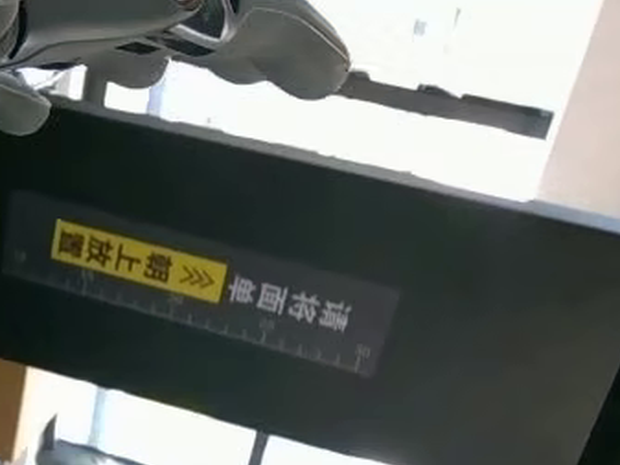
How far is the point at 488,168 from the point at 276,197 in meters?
2.112

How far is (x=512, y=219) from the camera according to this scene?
12.88 inches

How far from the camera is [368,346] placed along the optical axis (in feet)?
1.128

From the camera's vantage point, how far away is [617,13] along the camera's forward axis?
2082 mm

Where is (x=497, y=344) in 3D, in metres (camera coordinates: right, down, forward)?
(0.072, 0.046, 0.340)

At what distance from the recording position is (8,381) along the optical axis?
1.451ft

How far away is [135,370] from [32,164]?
105mm

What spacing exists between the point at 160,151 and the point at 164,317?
0.242 feet

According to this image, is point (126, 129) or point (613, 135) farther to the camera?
point (613, 135)

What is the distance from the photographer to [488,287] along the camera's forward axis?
0.334 metres

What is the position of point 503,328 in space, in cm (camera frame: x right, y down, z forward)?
(7.4, 3.9, 33.8)

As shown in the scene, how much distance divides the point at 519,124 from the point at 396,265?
210.2 cm

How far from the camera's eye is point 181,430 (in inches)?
114.11

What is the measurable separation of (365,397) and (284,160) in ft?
0.355

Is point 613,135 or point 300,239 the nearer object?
point 300,239

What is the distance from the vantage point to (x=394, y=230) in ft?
1.087

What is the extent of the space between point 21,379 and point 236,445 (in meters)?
2.543

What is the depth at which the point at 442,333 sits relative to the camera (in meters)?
0.340

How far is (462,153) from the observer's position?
7.818 ft

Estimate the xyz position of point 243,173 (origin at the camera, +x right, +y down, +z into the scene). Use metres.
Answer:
(-0.028, -0.024, 0.329)
